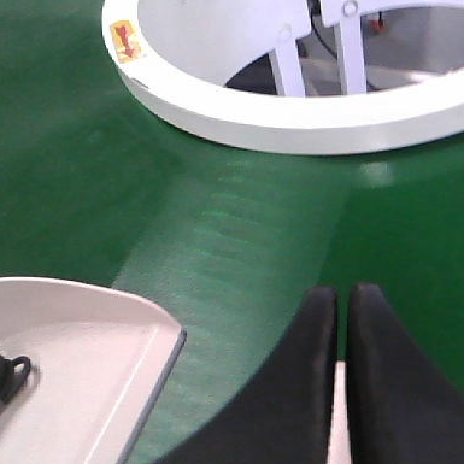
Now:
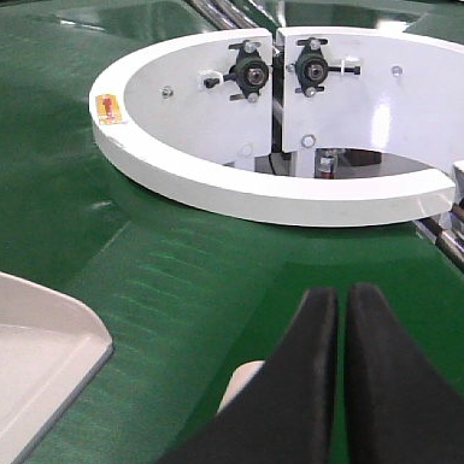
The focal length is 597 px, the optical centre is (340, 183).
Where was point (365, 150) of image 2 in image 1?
[416, 5]
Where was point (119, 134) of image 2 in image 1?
[142, 72]
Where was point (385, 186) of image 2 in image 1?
[445, 87]
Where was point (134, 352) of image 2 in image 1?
[207, 336]
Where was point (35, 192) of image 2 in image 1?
[73, 153]
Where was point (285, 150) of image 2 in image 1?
[325, 21]
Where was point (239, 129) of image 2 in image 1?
[272, 11]
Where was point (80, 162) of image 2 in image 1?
[110, 105]
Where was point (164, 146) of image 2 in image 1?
[192, 80]
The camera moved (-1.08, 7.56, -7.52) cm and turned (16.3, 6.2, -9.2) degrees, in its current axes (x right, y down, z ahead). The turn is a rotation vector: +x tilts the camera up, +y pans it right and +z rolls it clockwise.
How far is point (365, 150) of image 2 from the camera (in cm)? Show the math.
Match in image 1: (416, 5)
Lens distortion: small
With the camera's turn undone = (416, 5) rotated by (-16.3, -6.2, 9.2) degrees = (362, 189)
Disparity in y = 189 - 150 = 39 px
Pixels from centre = 189 - 183 = 6 px
Depth = (focal length × move down - pixels from centre × move ahead) / disparity = (597 × 7.56 - 6 × (-7.52)) / 39 = (4513.32 - (-45.12)) / 39 = 4558.44 / 39 = 116.9 cm
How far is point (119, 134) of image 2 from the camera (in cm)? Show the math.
Match in image 1: (142, 72)
Lens distortion: small
With the camera's turn undone = (142, 72) rotated by (-16.3, -6.2, 9.2) degrees = (79, 206)
Disparity in y = 206 - 134 = 72 px
Pixels from centre = 206 - 183 = 23 px
Depth = (focal length × move down - pixels from centre × move ahead) / disparity = (597 × 7.56 - 23 × (-7.52)) / 72 = (4513.32 - (-172.96)) / 72 = 4686.28 / 72 = 65.1 cm
